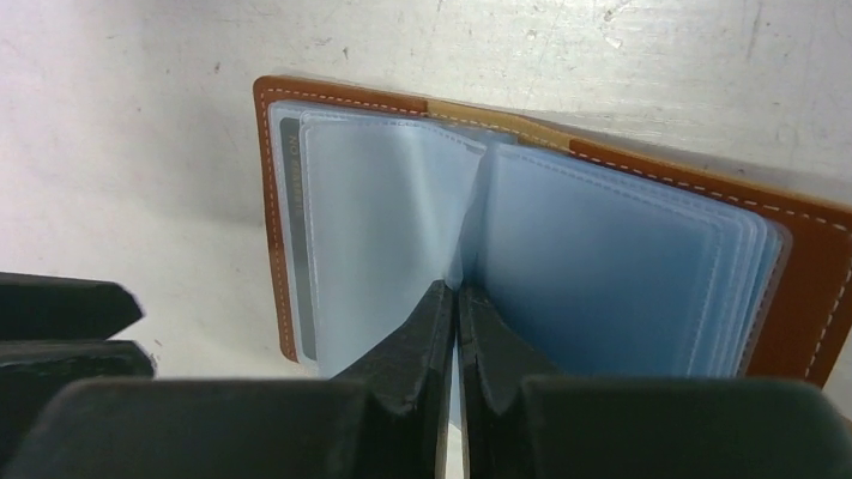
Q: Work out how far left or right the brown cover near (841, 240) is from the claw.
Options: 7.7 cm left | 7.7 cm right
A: 7.7 cm right
